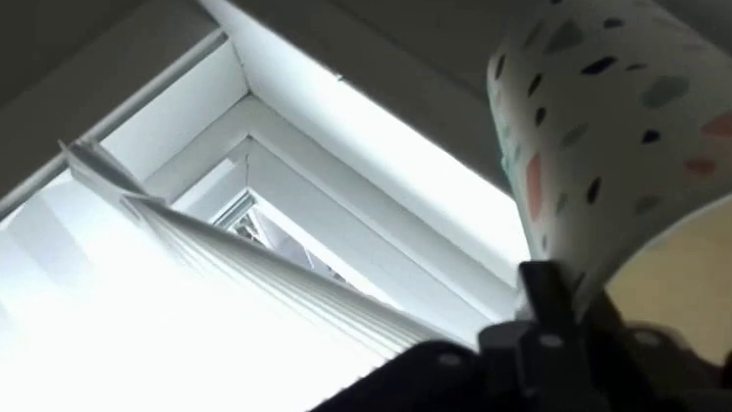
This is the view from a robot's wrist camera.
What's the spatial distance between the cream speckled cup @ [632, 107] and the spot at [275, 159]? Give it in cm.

It comes to 45.9 cm.

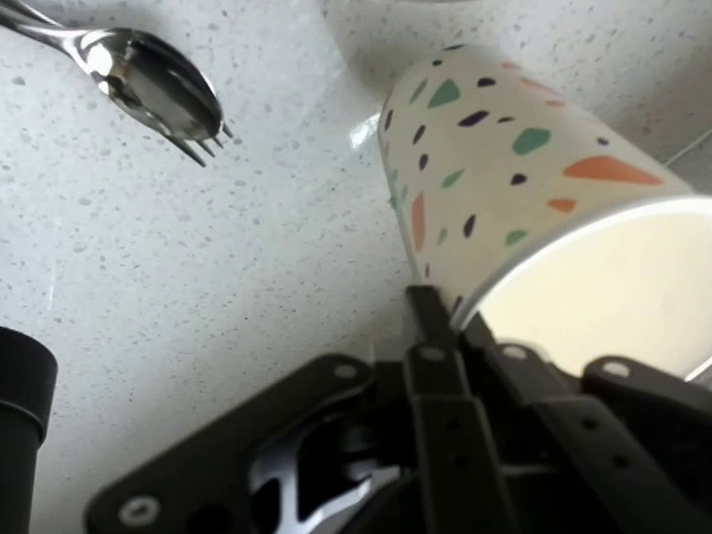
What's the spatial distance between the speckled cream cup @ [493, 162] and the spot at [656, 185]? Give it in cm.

It comes to 3.8 cm.

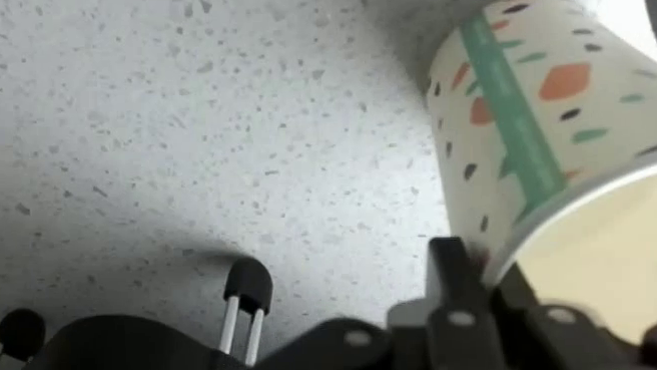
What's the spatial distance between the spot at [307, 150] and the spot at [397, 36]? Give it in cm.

It comes to 5.3 cm.

